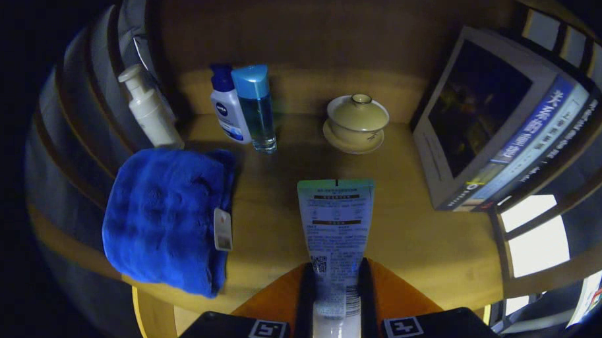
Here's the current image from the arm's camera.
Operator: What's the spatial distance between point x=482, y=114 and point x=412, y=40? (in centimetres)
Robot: 14.7
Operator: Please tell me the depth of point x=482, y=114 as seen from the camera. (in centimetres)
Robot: 15.0
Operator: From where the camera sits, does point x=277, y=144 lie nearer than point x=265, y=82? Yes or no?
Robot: no
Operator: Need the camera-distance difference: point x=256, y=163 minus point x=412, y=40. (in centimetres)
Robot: 10.3
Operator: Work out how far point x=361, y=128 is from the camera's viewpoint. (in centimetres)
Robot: 25.3
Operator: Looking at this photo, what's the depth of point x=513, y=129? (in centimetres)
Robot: 10.8
